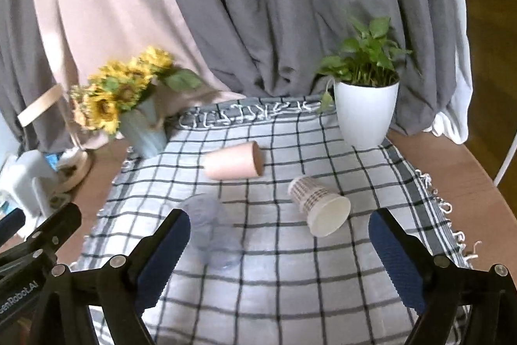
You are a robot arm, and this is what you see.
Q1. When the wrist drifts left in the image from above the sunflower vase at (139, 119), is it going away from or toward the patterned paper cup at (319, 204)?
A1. Away from

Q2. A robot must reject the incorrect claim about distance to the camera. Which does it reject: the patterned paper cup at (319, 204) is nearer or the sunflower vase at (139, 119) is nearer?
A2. The sunflower vase is nearer

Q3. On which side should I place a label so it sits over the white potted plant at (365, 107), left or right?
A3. Right

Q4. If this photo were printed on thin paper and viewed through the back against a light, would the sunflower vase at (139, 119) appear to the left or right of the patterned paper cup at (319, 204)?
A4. Right

